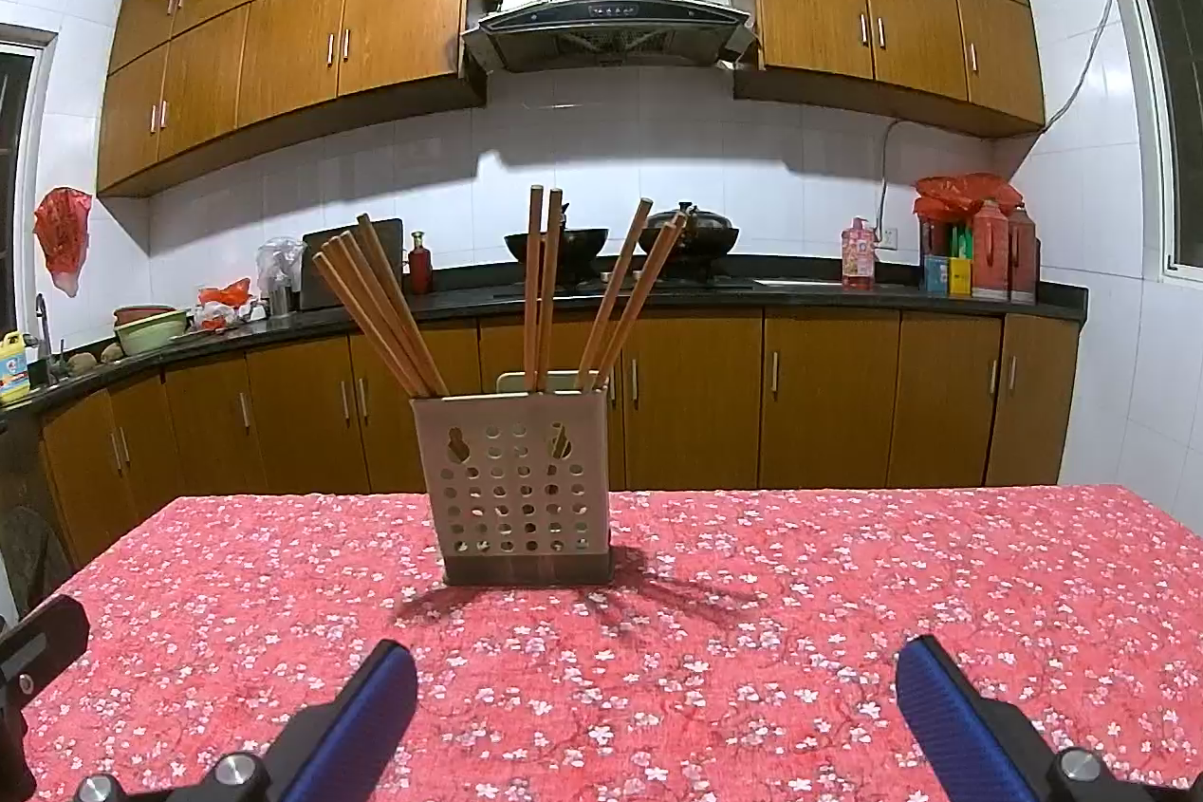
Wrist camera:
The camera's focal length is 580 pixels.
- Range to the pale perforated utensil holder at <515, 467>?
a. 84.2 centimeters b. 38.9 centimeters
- b
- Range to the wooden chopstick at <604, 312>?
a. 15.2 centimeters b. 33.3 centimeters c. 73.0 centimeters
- b
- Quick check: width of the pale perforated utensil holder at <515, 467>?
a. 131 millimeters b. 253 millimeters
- a
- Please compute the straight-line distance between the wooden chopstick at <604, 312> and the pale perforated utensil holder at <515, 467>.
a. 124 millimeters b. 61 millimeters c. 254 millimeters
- a
